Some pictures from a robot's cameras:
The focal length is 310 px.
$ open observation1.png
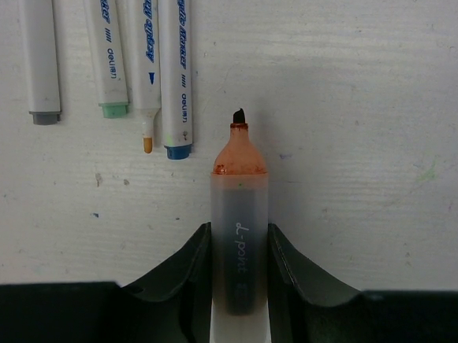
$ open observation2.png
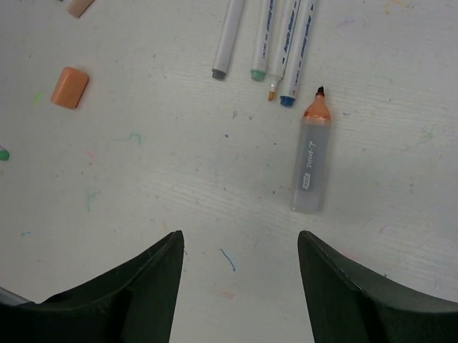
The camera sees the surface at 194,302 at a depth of 307 millimeters.
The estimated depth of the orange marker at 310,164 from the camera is 245 millimeters.
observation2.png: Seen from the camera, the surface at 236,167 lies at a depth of 281 millimeters.
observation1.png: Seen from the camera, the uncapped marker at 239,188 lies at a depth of 120 millimeters.
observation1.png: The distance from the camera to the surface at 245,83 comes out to 134 millimeters.
